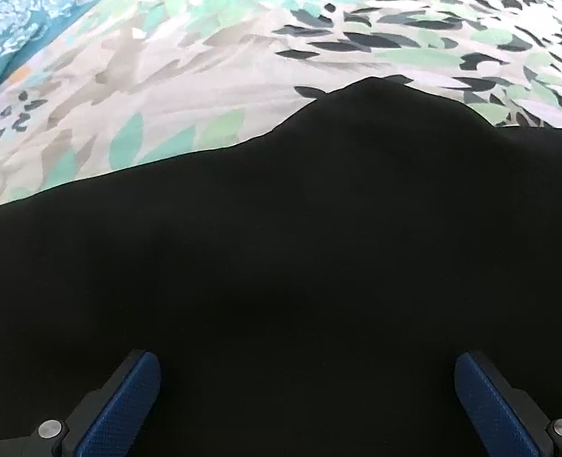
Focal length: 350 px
<question>Tell me the distance from the viewpoint to the bed at <253, 48>. (in centimeters)</question>
<answer>About 24 centimeters.</answer>
<question>Tell me the distance from the viewpoint to point <421, 234>. (in centimeters)</question>
<answer>About 11 centimeters.</answer>
<question>Tell me the distance from the viewpoint to point <320, 198>. (in centimeters)</question>
<answer>About 12 centimeters.</answer>
<question>Tell me the distance from the viewpoint to point <82, 183>. (in centimeters)</question>
<answer>About 15 centimeters.</answer>
<question>Tell me the distance from the viewpoint to point <557, 350>. (in centimeters)</question>
<answer>About 8 centimeters.</answer>
<question>Tell me the distance from the viewpoint to point <237, 65>. (in centimeters)</question>
<answer>About 22 centimeters.</answer>
